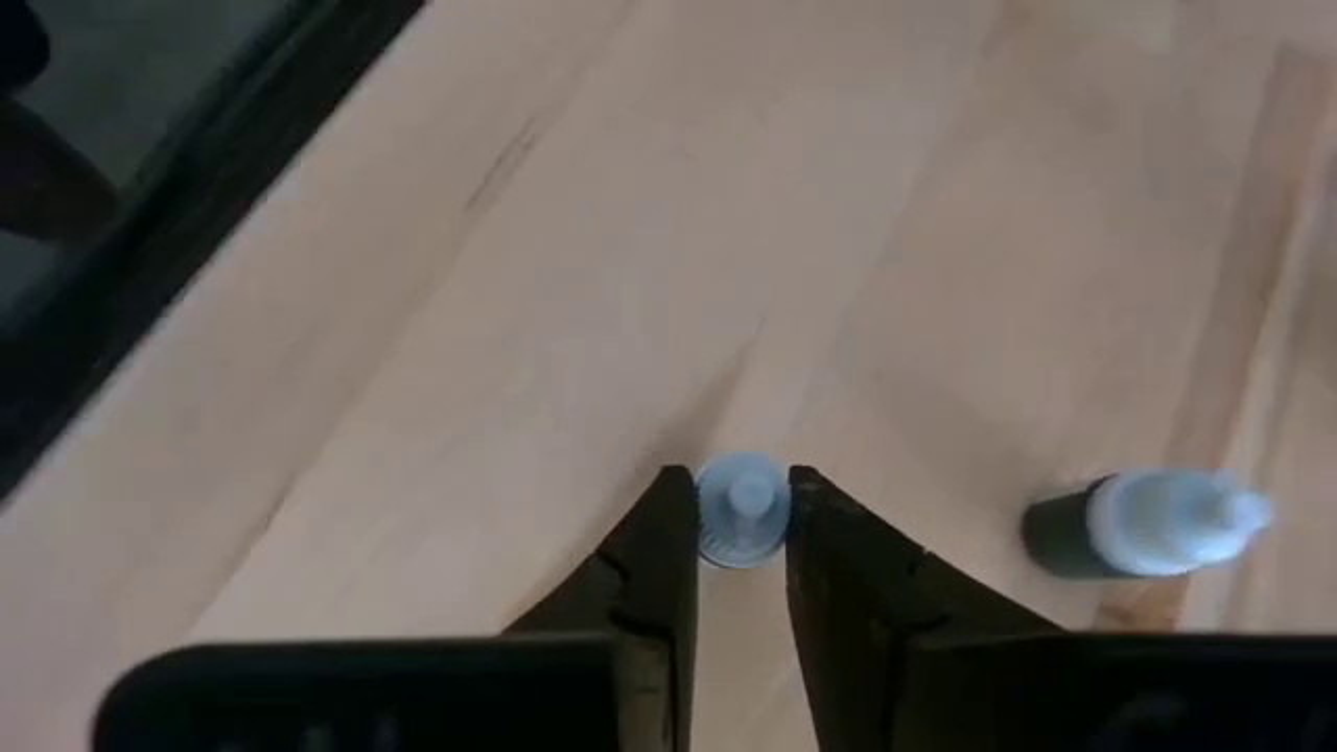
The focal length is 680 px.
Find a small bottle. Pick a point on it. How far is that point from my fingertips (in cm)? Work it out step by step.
Where the fingertips would meet: at (747, 491), depth ≈ 10.9 cm
Small bottle: at (1158, 523), depth ≈ 10.7 cm
Forward = object depth − fingertip depth = 10.7 − 10.9 = -0.2 cm
Right of the fingertips ≈ 6.6 cm
Down from the fingertips ≈ 0.5 cm
Distance = √(forward² + right² + down²) = √((-0.2)² + 6.6² + 0.5²) = 6.6 cm
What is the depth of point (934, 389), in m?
0.151
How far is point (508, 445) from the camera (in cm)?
14.6
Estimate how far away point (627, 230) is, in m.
0.162
